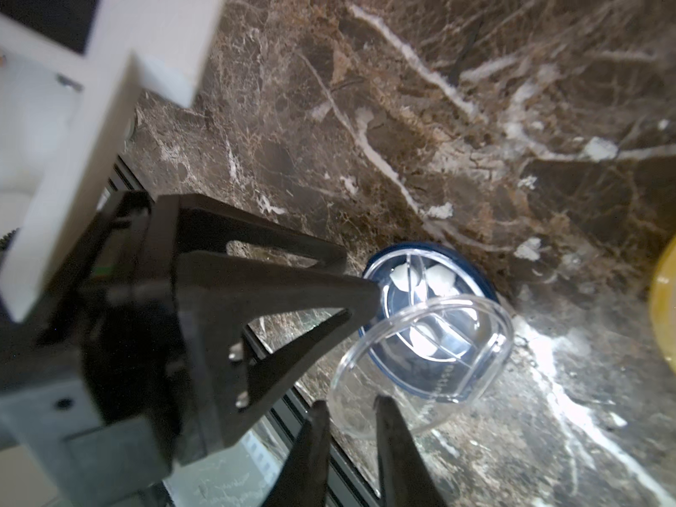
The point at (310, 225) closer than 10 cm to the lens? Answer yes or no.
No.

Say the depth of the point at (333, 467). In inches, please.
9.0 in.

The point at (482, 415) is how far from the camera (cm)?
14.2 cm.

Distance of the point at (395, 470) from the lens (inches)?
2.5 in.

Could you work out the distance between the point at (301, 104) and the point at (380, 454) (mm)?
164 mm.

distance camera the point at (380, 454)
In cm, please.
7.6 cm.

